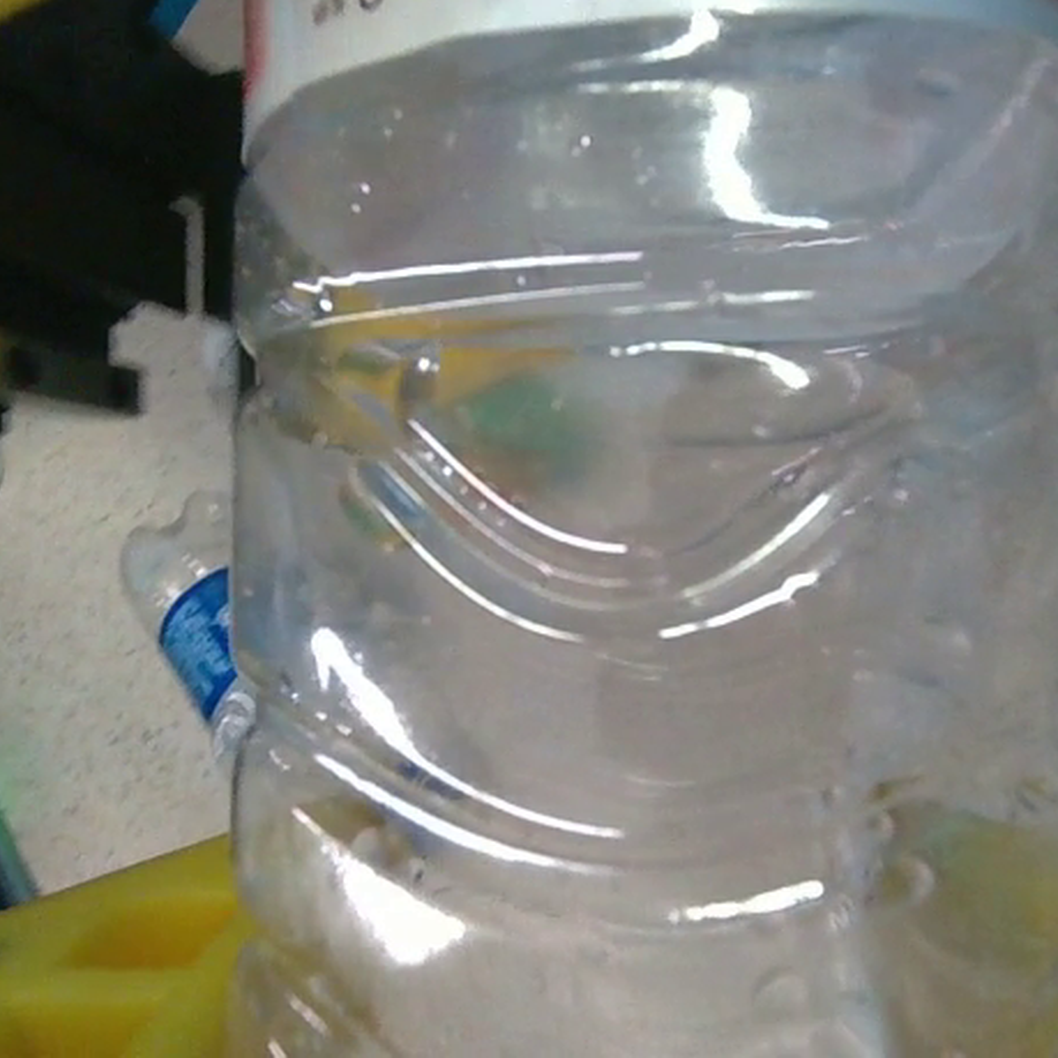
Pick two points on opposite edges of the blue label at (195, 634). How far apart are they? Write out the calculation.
Real size ≈ 4.2 cm
Endpoints: (192, 586), (201, 712)
Apparent size = √((201 - 192)² + (712 - 586)²) = 126 px
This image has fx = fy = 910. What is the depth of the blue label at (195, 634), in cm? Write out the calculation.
Depth = focal length × real size / apparent size = 910 × 4.2 / 126 = 30.3 cm
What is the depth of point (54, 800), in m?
0.403
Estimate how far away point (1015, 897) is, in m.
0.069
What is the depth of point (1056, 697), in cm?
22.3
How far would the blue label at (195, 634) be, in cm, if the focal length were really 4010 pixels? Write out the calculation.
Depth = focal length × real size / apparent size = 4010 × 4.2 / 126 = 133.7 cm
